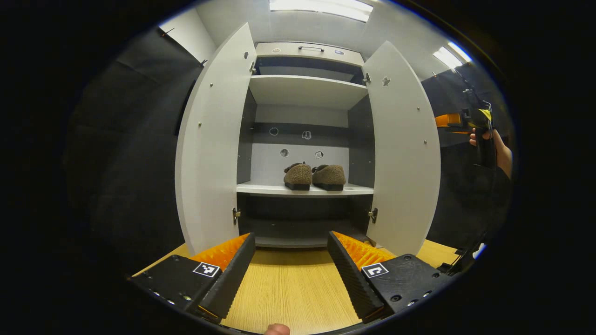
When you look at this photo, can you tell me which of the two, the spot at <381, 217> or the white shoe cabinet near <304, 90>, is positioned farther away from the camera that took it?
The white shoe cabinet near <304, 90> is the farther one.
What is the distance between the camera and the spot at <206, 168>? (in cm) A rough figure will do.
26 cm.
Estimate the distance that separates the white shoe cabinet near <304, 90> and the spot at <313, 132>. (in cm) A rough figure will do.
I get 24 cm.
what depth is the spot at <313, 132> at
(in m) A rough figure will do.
It's about 0.72 m away.
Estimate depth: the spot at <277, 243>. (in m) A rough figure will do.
Maybe 0.46 m.
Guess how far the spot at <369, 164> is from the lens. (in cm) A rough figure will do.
The spot at <369, 164> sits about 51 cm away.
